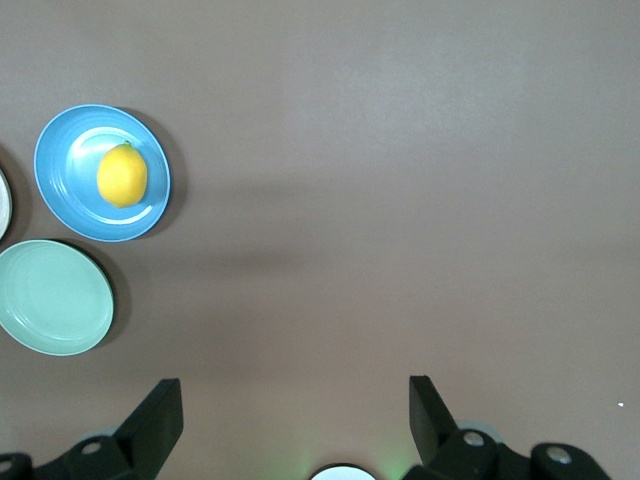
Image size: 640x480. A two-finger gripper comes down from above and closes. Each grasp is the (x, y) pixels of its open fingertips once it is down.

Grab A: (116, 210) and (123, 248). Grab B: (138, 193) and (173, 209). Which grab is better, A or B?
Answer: A

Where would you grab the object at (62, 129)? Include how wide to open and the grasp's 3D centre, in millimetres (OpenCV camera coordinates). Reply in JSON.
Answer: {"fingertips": [[61, 227], [91, 201]], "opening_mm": 69, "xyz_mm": [-387, -42, 602]}

